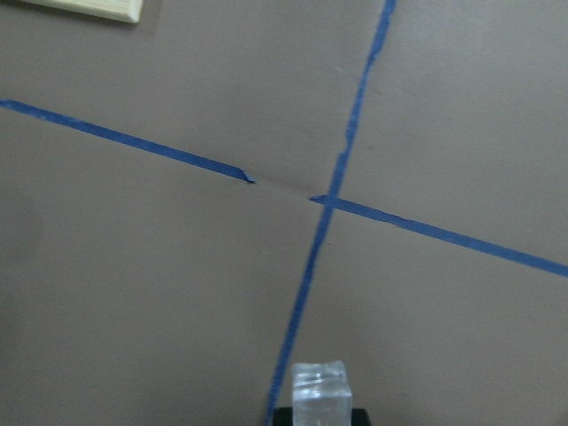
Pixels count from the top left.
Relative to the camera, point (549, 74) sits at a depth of 35.7 centimetres.
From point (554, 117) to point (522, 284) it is 15.0 centimetres.
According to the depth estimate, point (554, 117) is 35.8 centimetres from the camera.
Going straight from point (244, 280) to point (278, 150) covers 12.7 centimetres.
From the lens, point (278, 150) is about 38.4 centimetres away.
